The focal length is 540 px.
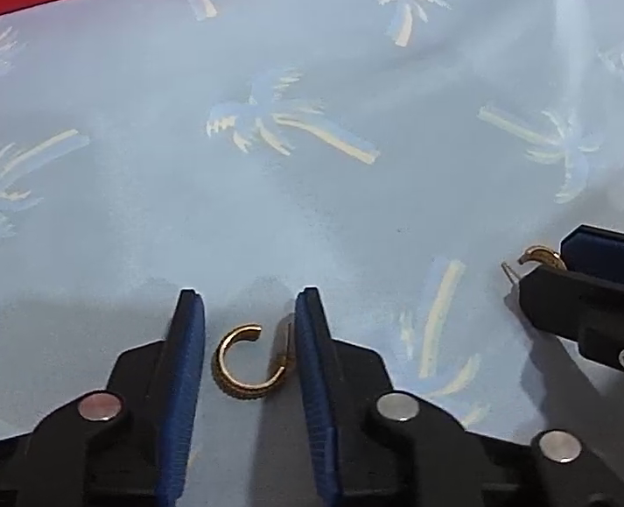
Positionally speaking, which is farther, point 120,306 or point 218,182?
point 218,182

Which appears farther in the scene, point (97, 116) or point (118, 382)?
point (97, 116)

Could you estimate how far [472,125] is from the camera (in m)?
0.18

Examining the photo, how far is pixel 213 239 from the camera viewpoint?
0.14m

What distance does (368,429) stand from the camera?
82mm

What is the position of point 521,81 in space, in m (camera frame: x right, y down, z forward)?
(0.084, -0.064, 0.192)

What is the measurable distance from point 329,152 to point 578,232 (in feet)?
0.26

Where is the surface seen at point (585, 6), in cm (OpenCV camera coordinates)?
(14.8, -12.0, 23.3)

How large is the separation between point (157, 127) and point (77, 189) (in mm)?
34

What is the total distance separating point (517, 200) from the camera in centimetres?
16.2

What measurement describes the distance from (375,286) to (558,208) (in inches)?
2.76

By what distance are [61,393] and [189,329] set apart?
40 millimetres

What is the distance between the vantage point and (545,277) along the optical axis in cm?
13.0

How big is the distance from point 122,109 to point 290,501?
0.425 ft

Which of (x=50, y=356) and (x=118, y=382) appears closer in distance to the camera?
(x=118, y=382)

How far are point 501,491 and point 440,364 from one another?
0.197 feet

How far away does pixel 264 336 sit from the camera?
13.1 centimetres

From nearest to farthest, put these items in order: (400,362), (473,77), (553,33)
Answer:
1. (400,362)
2. (473,77)
3. (553,33)

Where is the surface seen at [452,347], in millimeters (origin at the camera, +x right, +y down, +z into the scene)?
(36, 25, 135)

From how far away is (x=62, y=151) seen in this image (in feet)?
0.50

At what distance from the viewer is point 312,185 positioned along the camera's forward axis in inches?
6.17

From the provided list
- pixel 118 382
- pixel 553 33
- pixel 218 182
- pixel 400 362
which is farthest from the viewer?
pixel 553 33

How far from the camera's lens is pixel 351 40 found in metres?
0.20
